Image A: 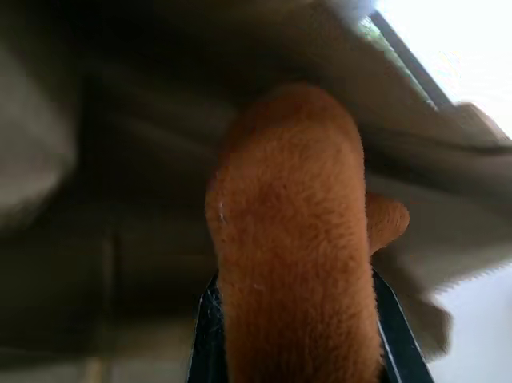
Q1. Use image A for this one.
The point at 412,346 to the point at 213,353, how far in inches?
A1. 1.4

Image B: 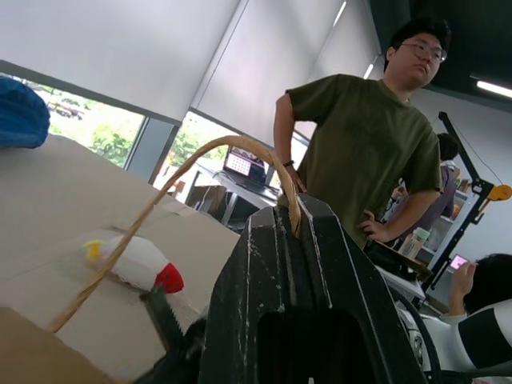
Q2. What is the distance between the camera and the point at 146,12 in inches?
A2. 39.5

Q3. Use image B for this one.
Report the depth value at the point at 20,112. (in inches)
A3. 22.9

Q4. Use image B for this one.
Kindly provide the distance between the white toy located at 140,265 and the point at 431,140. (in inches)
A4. 44.2

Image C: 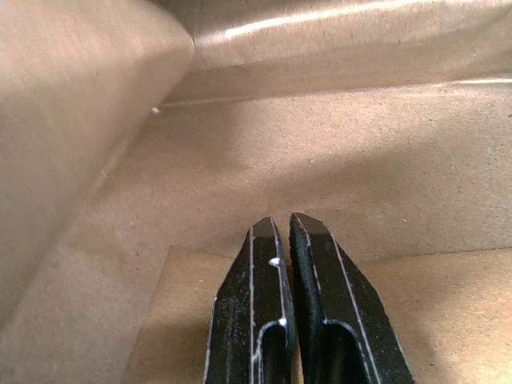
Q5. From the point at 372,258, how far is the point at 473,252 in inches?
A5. 1.1

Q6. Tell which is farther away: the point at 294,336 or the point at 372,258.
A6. point at 372,258

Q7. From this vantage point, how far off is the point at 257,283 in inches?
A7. 2.7

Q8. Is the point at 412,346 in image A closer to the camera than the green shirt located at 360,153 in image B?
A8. yes

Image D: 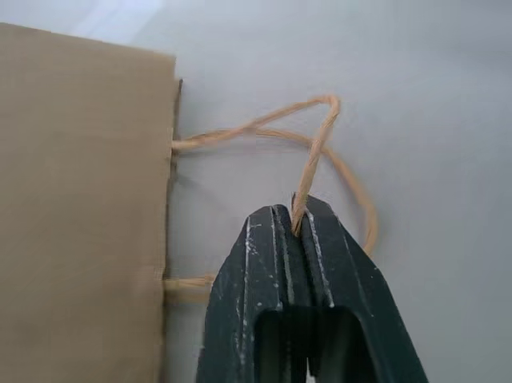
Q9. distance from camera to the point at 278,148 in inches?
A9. 6.1

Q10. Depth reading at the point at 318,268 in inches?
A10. 2.5

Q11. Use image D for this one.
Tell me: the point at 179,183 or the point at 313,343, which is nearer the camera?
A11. point at 313,343

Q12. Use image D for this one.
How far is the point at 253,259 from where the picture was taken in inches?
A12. 2.6

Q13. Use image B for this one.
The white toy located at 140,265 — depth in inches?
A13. 14.8

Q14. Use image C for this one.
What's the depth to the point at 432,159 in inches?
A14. 4.3

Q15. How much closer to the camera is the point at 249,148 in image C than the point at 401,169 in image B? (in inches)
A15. 40.4

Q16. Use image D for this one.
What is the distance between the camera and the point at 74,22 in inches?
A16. 9.8

